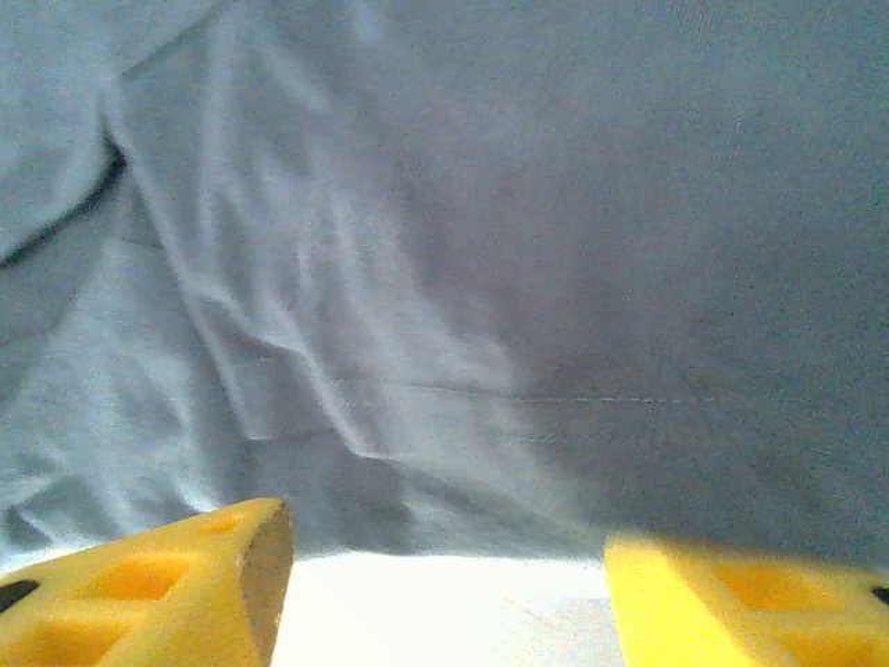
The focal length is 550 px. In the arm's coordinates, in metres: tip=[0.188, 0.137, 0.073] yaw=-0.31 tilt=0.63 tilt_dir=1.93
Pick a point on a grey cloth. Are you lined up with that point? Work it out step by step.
Grey cloth: at (520, 278)
Going straight down, the gripper lands at: (538, 460)
Error right in the picture ~ -0.005 m
Error up in the picture ~ 0.050 m
Picture right, in the arm's axes = (cos(yaw), sin(yaw)) = (cos(-0.31), sin(-0.31)) = (0.952, -0.305)
Picture up, in the arm's axes = (-sin(yaw), cos(yaw)) = (0.305, 0.952)
Move = error right * picture right + error up * picture up = -0.005 * (0.952, -0.305) + 0.050 * (0.305, 0.952) = (0.010, 0.049) m
Target = tip + move = (0.188, 0.137) + (0.010, 0.049) = (0.198, 0.186) m
Length of the move = sqrt(0.010**2 + 0.049**2) = 0.050 m
Lined up (within 0.02 m)? 0.050 >= 0.02, so no
